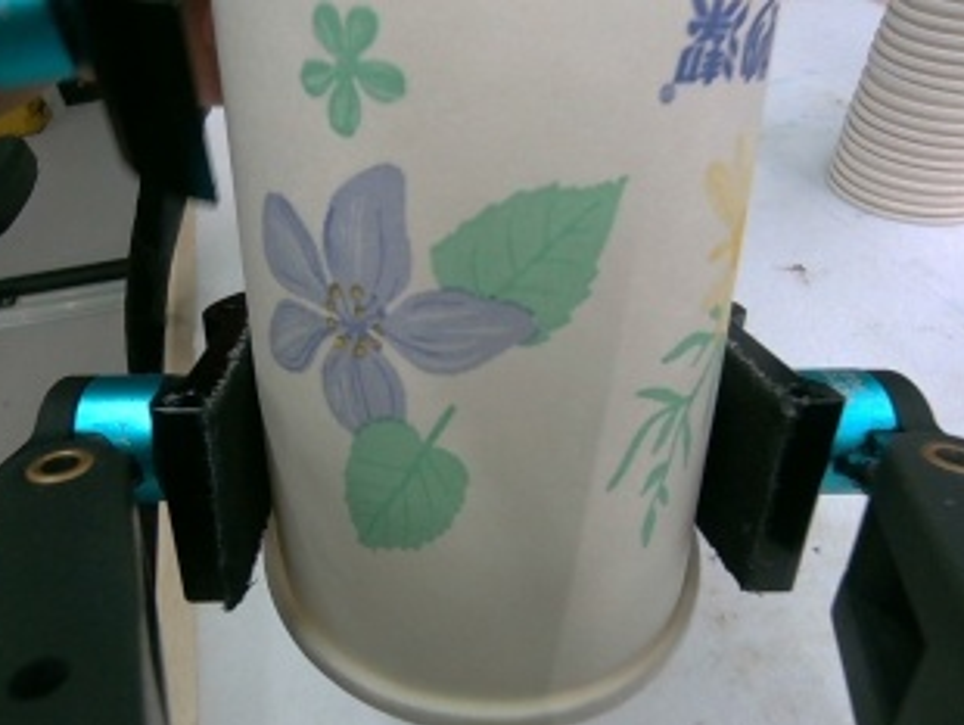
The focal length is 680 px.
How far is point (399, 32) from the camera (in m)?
0.058
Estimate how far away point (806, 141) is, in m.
0.363
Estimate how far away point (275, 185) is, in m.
0.070
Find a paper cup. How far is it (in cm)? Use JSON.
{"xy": [492, 147], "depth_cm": 6.1}
